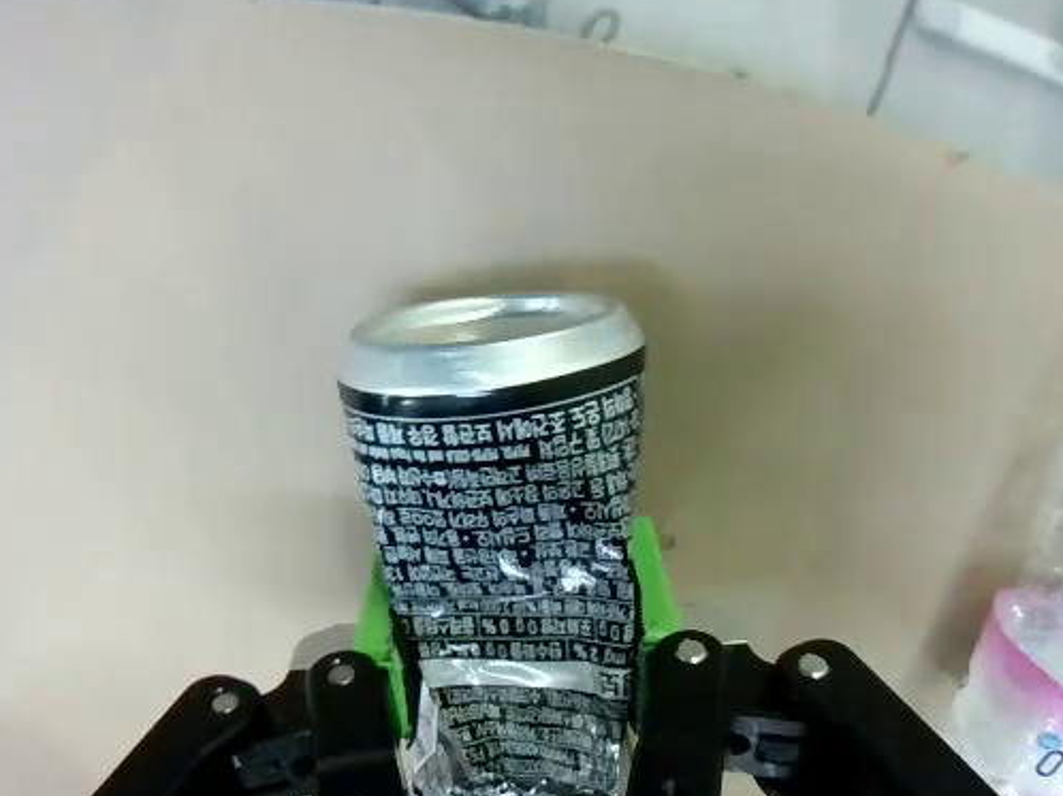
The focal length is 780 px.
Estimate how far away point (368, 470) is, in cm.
11.7
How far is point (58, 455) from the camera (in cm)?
16.7
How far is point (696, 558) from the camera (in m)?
0.159
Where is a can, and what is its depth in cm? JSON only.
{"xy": [494, 410], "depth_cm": 11.0}
